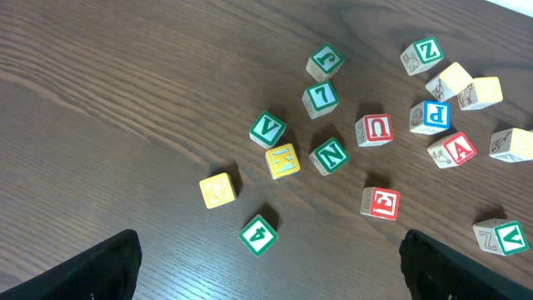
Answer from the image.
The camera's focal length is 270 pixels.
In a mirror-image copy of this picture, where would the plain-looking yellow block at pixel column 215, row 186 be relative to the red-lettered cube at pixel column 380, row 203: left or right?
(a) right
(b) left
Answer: a
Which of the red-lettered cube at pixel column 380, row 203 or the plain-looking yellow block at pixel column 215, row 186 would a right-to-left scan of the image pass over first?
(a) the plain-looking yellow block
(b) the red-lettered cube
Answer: b
